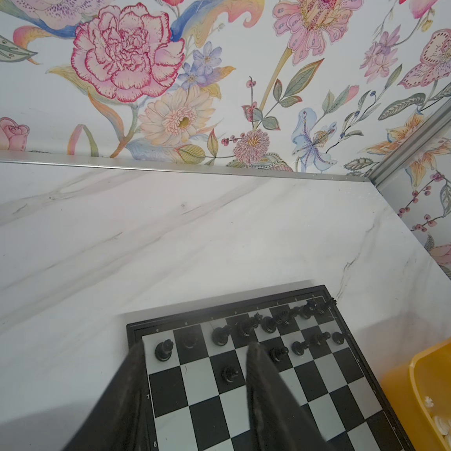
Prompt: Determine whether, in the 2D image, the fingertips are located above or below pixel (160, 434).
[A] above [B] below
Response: [A] above

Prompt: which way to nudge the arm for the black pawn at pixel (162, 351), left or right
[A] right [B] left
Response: [B] left

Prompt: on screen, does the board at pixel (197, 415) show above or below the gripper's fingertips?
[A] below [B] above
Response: [A] below

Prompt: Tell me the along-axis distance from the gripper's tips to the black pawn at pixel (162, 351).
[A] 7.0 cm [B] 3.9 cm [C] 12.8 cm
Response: [C] 12.8 cm

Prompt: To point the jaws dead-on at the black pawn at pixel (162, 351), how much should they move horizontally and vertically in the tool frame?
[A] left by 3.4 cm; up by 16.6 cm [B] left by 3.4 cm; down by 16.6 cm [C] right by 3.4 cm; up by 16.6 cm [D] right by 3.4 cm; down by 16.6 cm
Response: [B] left by 3.4 cm; down by 16.6 cm

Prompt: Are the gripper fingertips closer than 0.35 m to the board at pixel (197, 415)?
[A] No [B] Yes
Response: [B] Yes

